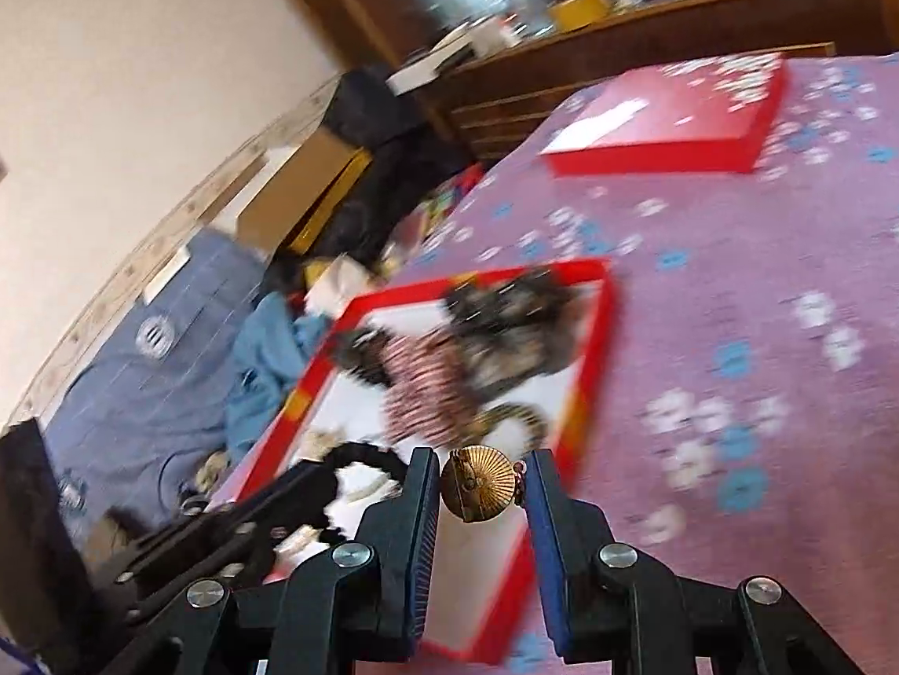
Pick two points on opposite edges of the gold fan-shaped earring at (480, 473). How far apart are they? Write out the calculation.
Real span ≈ 2.0 cm
Edge pixels: (480, 445), (480, 522)
Apparent span = 522 − 445 = 77 px
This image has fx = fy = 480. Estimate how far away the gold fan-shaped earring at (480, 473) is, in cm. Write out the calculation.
Distance = focal length × real span ÷ apparent span = 480 × 2.0 ÷ 77 = 12.5 cm
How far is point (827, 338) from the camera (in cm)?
21.9
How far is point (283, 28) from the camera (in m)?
1.40
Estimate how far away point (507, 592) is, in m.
0.20
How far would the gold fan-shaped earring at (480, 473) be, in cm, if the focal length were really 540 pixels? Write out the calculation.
Distance = focal length × real span ÷ apparent span = 540 × 2.0 ÷ 77 = 14.0 cm
